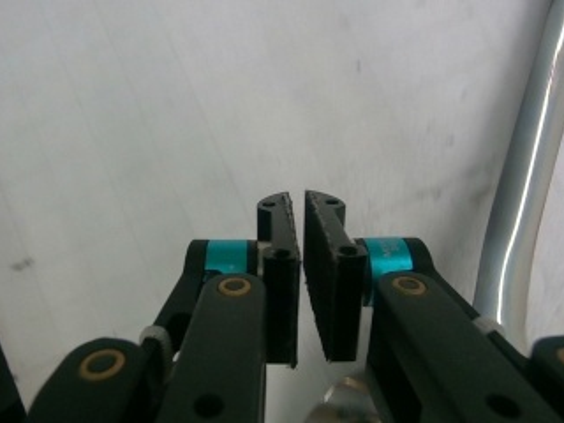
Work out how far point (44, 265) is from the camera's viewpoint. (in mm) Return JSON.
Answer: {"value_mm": 161}
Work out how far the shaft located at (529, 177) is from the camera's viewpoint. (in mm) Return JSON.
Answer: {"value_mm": 159}
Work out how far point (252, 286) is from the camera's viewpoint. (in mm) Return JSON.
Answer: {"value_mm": 65}
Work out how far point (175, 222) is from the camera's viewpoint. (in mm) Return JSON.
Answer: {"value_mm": 161}
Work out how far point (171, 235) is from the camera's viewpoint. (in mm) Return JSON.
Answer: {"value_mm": 161}
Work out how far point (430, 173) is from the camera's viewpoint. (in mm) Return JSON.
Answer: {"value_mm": 160}
